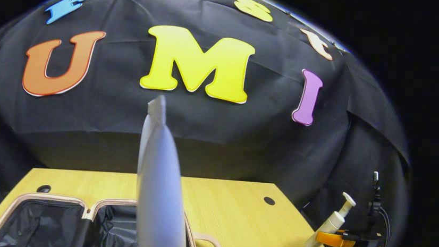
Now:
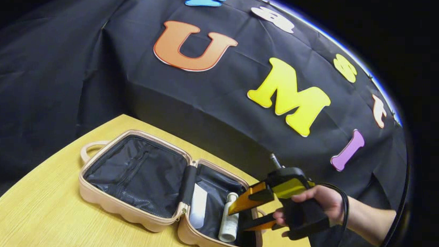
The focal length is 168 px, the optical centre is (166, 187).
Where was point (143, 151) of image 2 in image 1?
[34, 218]
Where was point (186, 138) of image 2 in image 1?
[104, 168]
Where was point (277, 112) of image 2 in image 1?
[190, 88]
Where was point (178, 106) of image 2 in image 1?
[72, 137]
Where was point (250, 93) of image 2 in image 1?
[143, 81]
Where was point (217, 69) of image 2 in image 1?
[92, 74]
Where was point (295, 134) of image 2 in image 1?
[228, 104]
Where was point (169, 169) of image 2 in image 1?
[60, 231]
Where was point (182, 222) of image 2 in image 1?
out of view
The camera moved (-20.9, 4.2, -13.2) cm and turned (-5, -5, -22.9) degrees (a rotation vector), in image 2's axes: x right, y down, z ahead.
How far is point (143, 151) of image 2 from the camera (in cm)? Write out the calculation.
In image 1: (34, 218)
Lens distortion: too large to triangulate
Estimated depth ≈ 44.0 cm
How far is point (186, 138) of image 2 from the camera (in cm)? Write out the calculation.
In image 1: (104, 168)
Lens distortion: too large to triangulate
Estimated depth ≈ 69.0 cm
